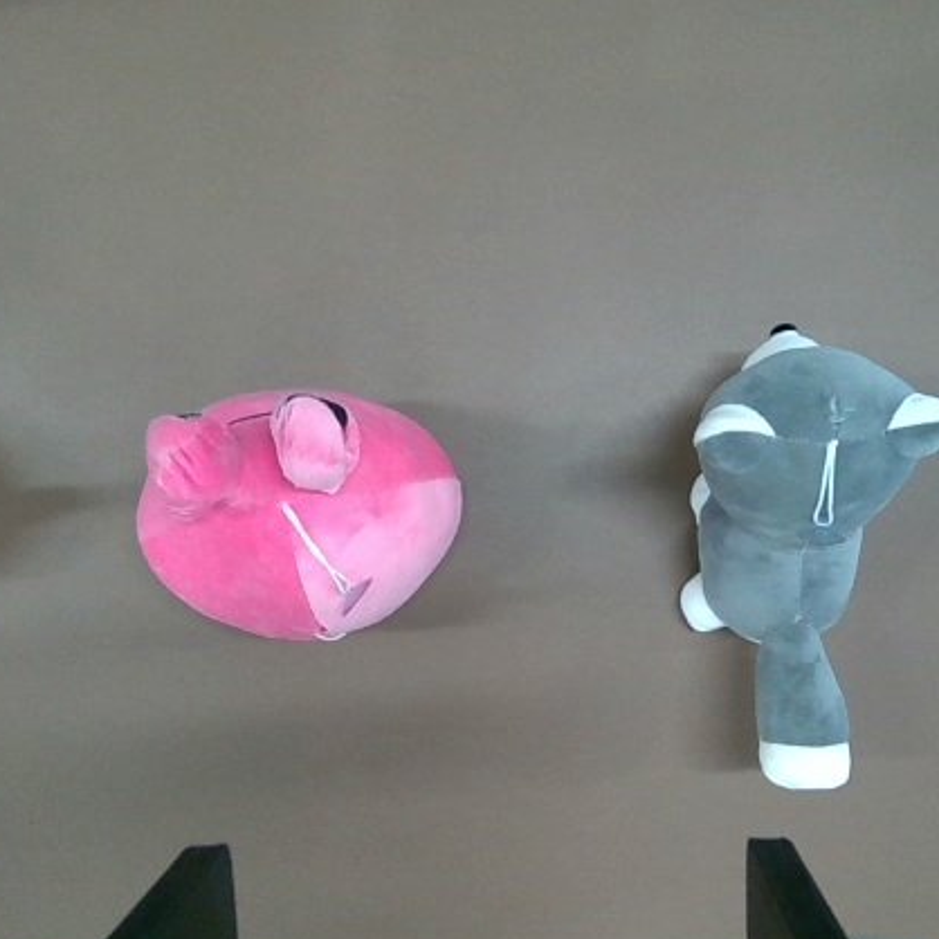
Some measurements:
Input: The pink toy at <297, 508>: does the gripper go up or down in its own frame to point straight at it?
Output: Up.
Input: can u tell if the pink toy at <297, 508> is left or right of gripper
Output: Left.
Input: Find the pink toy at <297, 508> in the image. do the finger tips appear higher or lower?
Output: Lower.
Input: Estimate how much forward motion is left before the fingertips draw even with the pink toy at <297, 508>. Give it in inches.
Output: 11.8 inches.
